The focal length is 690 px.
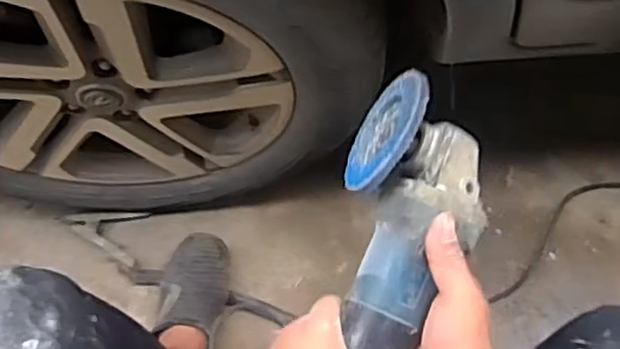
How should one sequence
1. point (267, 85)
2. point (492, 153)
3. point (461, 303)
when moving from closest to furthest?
point (461, 303) → point (267, 85) → point (492, 153)

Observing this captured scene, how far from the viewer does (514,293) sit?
1154 millimetres

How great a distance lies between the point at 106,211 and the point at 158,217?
0.088 meters

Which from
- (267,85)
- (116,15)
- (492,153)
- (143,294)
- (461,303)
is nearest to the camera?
(461,303)

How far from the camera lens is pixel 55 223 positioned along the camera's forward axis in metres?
1.206

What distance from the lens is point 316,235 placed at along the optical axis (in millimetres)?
1193

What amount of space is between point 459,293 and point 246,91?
1.523 ft

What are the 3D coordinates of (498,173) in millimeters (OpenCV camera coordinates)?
(325, -1, 1219)

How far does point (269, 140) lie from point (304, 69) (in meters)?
0.197

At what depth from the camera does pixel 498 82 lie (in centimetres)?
127.9

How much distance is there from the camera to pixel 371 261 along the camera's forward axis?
53.9 cm

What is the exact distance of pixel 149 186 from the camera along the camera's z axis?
43.24 inches

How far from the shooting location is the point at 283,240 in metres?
1.201

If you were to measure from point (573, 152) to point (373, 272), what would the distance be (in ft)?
2.939

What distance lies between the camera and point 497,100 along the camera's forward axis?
1.288 meters

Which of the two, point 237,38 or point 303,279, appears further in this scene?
point 303,279

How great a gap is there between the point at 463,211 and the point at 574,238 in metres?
0.720

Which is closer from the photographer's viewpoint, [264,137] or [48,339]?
[48,339]

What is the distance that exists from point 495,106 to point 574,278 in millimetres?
342

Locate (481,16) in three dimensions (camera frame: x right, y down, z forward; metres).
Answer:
(0.170, -0.156, 0.710)

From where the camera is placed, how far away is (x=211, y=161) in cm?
102.8

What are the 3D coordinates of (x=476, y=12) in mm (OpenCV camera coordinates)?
(163, -158, 702)
